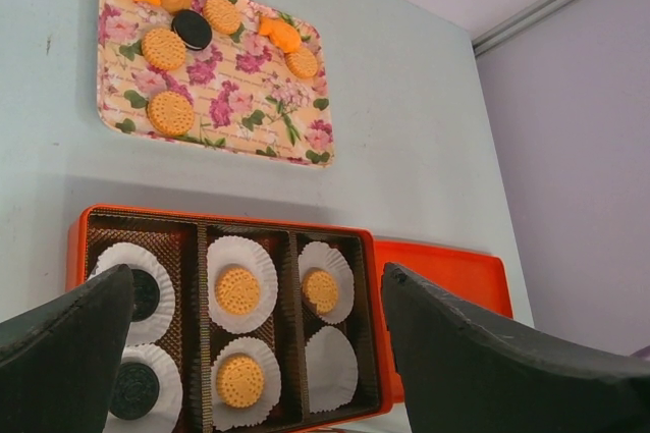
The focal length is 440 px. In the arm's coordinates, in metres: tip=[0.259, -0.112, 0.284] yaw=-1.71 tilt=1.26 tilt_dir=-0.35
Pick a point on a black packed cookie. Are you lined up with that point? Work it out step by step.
Black packed cookie: pixel (146, 289)
Where the gripper would land if lowered vertically: (85, 325)
Error right in the picture ≈ 0.045 m
Error up in the picture ≈ 0.032 m
Picture right, in the arm's axes = (cos(yaw), sin(yaw)) = (cos(-1.71), sin(-1.71)) = (-0.139, -0.990)
Picture up, in the arm's axes = (-sin(yaw), cos(yaw)) = (0.990, -0.139)
Move = error right × picture right + error up × picture up = 0.045 × (-0.139, -0.990) + 0.032 × (0.990, -0.139) = (0.025, -0.049) m
Target = tip + move = (0.259, -0.112) + (0.025, -0.049) = (0.284, -0.161) m
Distance to move = √(0.025² + (-0.049)²) = 0.055 m
Lined up (within 0.02 m)? 0.055 ≥ 0.02, so no
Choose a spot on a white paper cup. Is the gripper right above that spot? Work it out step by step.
White paper cup: pixel (124, 254)
Where the gripper would land if lowered vertically: (85, 325)
Error right in the picture ≈ 0.024 m
Error up in the picture ≈ 0.063 m
Picture right, in the arm's axes = (cos(yaw), sin(yaw)) = (cos(-1.71), sin(-1.71)) = (-0.139, -0.990)
Picture up, in the arm's axes = (-sin(yaw), cos(yaw)) = (0.990, -0.139)
Move = error right × picture right + error up × picture up = 0.024 × (-0.139, -0.990) + 0.063 × (0.990, -0.139) = (0.059, -0.033) m
Target = tip + move = (0.259, -0.112) + (0.059, -0.033) = (0.318, -0.145) m
Distance to move = √(0.059² + (-0.033)²) = 0.068 m
Lined up (within 0.02 m)? 0.068 ≥ 0.02, so no
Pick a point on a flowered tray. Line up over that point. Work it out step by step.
Flowered tray: pixel (263, 109)
Where the gripper would land if lowered vertically: (85, 325)
Error right in the picture ≈ 0.175 m
Error up in the picture ≈ 0.264 m
Picture right, in the arm's axes = (cos(yaw), sin(yaw)) = (cos(-1.71), sin(-1.71)) = (-0.139, -0.990)
Picture up, in the arm's axes = (-sin(yaw), cos(yaw)) = (0.990, -0.139)
Move = error right × picture right + error up × picture up = 0.175 × (-0.139, -0.990) + 0.264 × (0.990, -0.139) = (0.237, -0.210) m
Target = tip + move = (0.259, -0.112) + (0.237, -0.210) = (0.496, -0.322) m
Distance to move = √(0.237² + (-0.210)²) = 0.317 m
Lined up before the move (within 0.02 m)? 0.317 ≥ 0.02, so no
